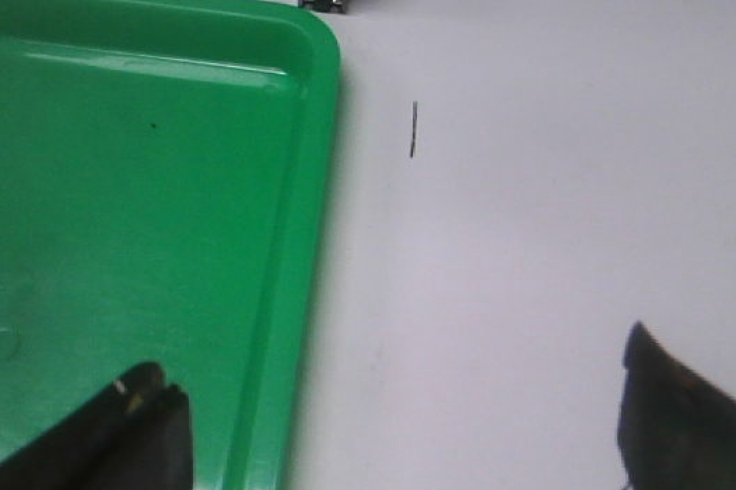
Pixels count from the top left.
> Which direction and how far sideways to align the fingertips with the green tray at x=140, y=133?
Left by 133mm.
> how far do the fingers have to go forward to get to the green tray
Roughly 255mm.
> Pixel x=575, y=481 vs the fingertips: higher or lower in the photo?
Lower.
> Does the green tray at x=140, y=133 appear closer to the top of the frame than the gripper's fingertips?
Yes.
